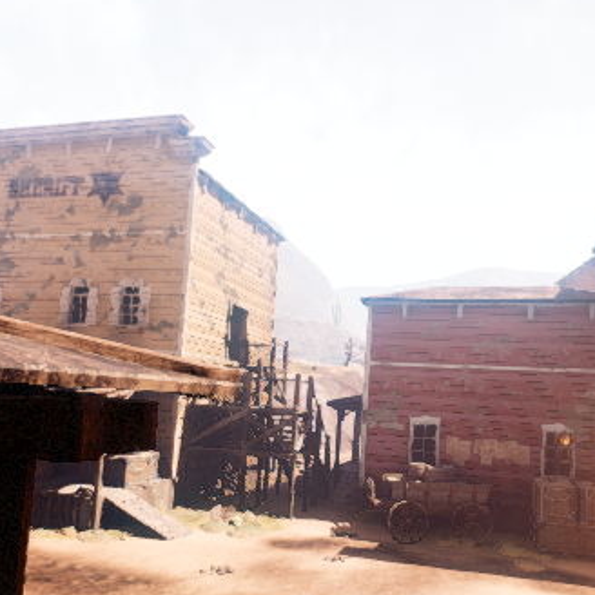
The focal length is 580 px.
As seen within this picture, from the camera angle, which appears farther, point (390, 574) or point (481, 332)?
point (481, 332)

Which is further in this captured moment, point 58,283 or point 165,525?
point 58,283

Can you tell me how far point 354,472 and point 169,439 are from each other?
7.72 metres

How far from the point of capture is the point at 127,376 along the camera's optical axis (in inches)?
79.5

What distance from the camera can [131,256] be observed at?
20.2 m

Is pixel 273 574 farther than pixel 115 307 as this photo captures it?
No

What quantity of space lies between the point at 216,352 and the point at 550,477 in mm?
12003

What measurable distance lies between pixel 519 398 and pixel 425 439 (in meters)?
3.26

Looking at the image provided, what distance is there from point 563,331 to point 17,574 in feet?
57.9

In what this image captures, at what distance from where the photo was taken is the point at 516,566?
13.0 metres

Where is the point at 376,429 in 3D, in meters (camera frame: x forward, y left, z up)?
(18.45, -2.59, -4.36)

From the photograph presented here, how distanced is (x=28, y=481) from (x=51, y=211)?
2111cm

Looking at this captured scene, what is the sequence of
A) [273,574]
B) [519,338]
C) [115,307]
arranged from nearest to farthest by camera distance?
[273,574], [519,338], [115,307]

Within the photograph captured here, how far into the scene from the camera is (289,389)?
4463cm

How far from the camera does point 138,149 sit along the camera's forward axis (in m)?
20.9

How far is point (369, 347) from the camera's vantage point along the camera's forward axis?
1902 cm

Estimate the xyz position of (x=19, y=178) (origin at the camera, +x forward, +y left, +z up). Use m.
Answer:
(22.35, 10.06, 4.16)

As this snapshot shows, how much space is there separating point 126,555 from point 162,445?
588 cm

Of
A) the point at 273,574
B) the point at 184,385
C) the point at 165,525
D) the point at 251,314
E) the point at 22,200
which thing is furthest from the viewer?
the point at 251,314

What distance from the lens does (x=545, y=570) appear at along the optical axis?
41.9ft

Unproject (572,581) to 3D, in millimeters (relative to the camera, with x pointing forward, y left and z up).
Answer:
(12010, -6124, -6351)

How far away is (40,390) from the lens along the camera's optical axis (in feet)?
7.82

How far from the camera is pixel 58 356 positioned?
79.0 inches
